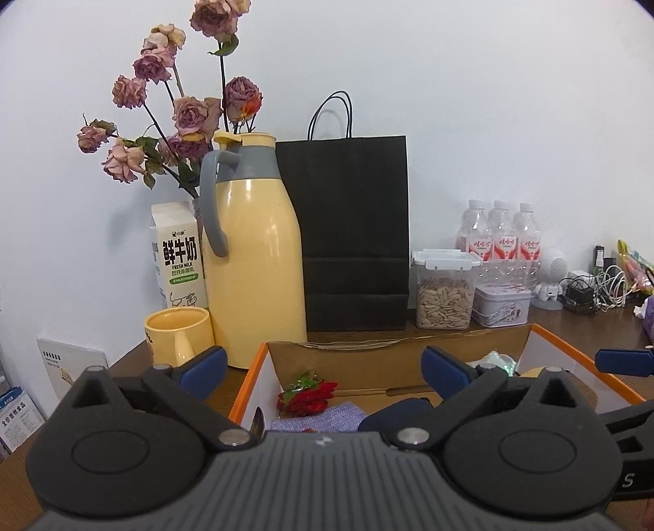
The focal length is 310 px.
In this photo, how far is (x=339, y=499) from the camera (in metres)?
0.042

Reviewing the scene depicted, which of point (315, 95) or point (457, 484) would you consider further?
point (315, 95)

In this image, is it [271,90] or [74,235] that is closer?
[271,90]

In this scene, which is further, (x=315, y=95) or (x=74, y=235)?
(x=74, y=235)

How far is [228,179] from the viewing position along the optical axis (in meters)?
0.367

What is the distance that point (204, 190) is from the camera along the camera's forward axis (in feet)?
1.026

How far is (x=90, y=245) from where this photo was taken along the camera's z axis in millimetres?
656

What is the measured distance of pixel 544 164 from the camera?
0.542m

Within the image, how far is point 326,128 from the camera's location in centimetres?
56.5

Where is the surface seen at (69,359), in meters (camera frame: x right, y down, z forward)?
(-0.873, 0.297, 0.739)

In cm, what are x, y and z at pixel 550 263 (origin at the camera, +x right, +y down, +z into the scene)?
(48.9, -2.1, 53.2)

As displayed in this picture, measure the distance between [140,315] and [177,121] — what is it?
527 millimetres

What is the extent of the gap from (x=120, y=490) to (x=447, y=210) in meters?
0.646

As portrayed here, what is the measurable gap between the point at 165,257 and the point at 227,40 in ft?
1.131

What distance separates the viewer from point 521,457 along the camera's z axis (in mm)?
44

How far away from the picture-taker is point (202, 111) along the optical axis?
37.4cm

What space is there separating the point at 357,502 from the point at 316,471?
0.011 metres

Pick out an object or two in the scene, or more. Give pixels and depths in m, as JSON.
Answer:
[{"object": "cardboard box", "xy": [360, 360], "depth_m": 0.324}, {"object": "lilac cloth", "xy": [321, 417], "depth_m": 0.278}]
